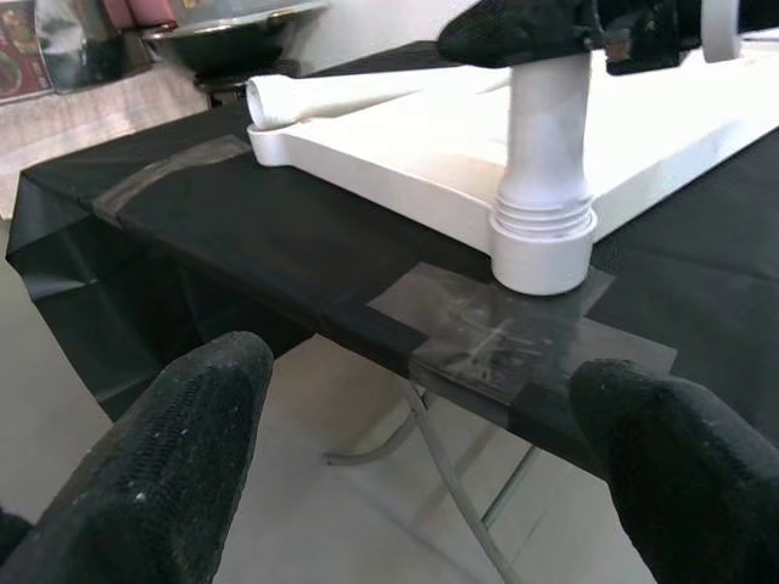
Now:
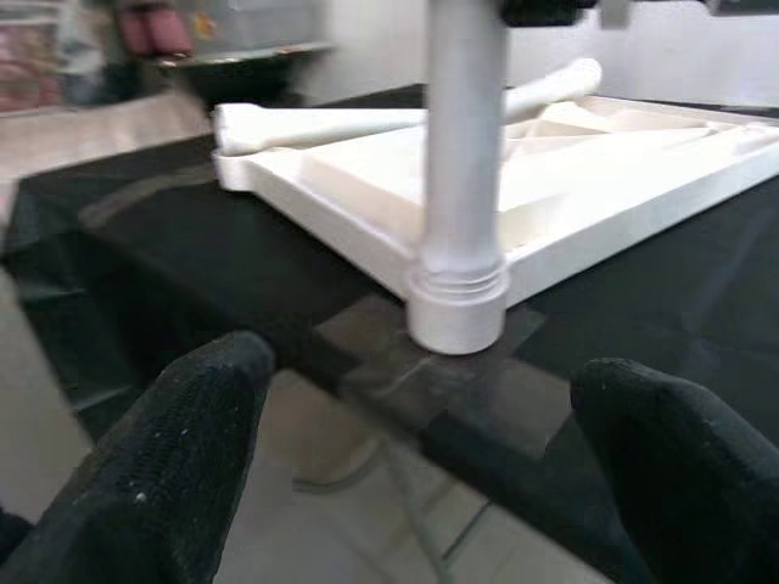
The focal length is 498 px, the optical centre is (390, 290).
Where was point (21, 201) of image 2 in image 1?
[22, 194]
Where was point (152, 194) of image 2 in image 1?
[166, 175]
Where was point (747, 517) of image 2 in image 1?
on the gripper
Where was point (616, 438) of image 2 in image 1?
on the gripper
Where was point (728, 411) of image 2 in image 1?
on the gripper
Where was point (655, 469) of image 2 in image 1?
on the gripper
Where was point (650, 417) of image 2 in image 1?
on the gripper
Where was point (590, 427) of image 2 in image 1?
on the gripper
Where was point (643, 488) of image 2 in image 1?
on the gripper
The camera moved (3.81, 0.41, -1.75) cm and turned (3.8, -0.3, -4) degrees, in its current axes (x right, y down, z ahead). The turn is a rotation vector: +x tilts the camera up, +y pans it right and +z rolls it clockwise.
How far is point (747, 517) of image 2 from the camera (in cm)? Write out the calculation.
Match in image 1: it moves with the camera, so can't triangulate
Estimated depth ≈ 6.1 cm
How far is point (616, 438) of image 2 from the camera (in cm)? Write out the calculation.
Match in image 1: it moves with the camera, so can't triangulate
Estimated depth ≈ 8.6 cm
